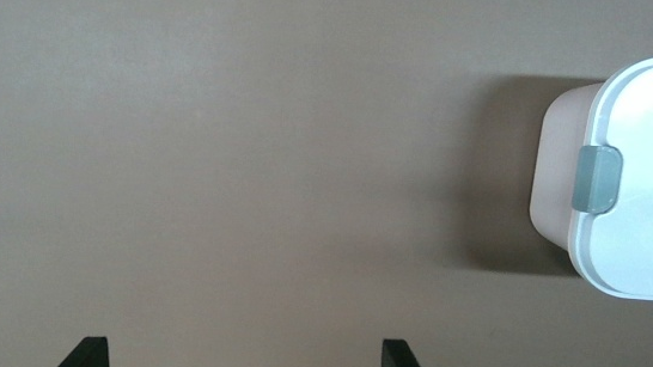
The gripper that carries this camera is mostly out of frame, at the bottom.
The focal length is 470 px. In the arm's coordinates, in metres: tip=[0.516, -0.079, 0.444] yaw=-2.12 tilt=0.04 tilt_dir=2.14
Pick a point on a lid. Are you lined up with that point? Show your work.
Lid: pixel (611, 222)
Spot straight below the gripper: (272, 194)
Offset right in the image ~ 0.337 m
Offset up in the image ~ -0.015 m
Image right, in the arm's axes = (cos(yaw), sin(yaw)) = (cos(-2.12), sin(-2.12)) = (-0.522, -0.853)
Image up, in the arm's axes = (-sin(yaw), cos(yaw)) = (0.853, -0.522)
Move = offset right * image right + offset up * image up = 0.337 * (-0.522, -0.853) + (-0.015) * (0.853, -0.522) = (-0.189, -0.280) m
Target = tip + move = (0.516, -0.079) + (-0.189, -0.280) = (0.327, -0.359) m
Distance to move = sqrt((-0.189)**2 + (-0.280)**2) = 0.338 m
Lined up (within 0.02 m)? 0.338 >= 0.02, so no
